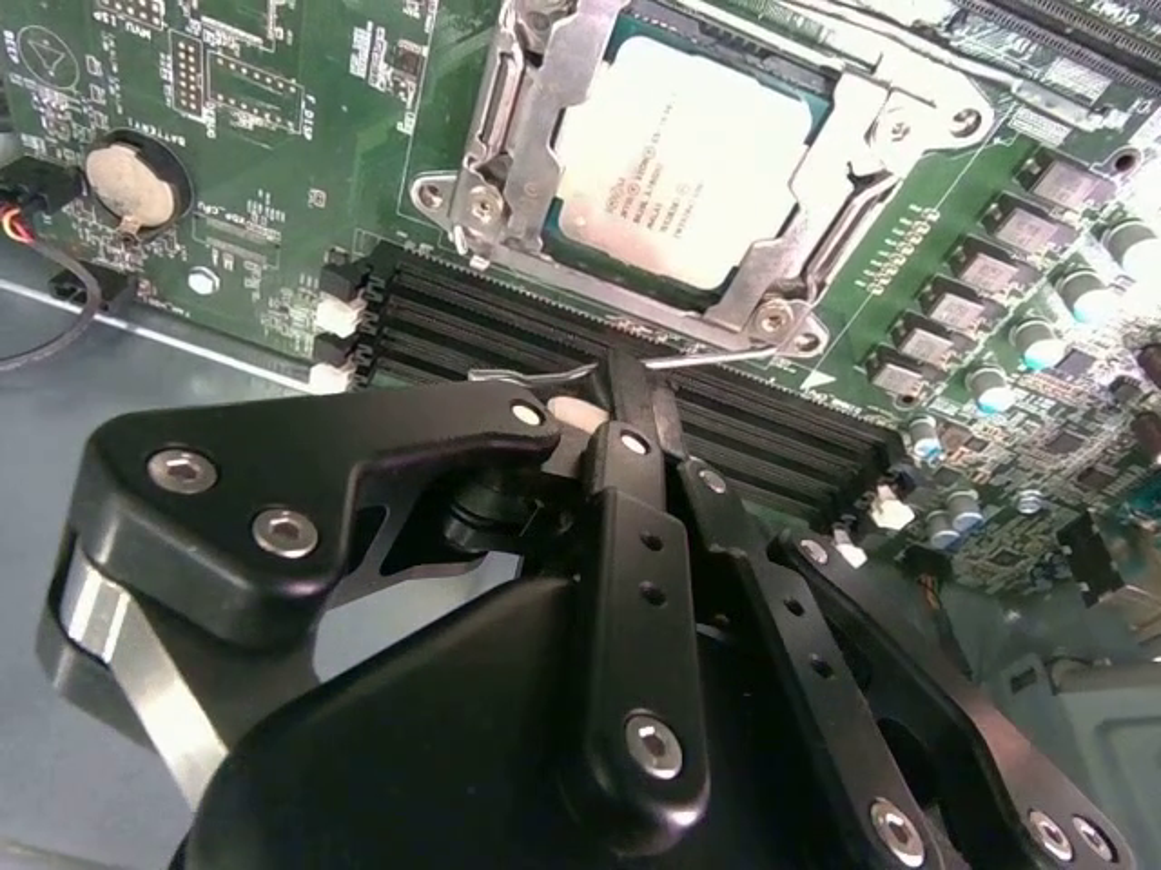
how wide the cpu is?
=> 4.8cm.
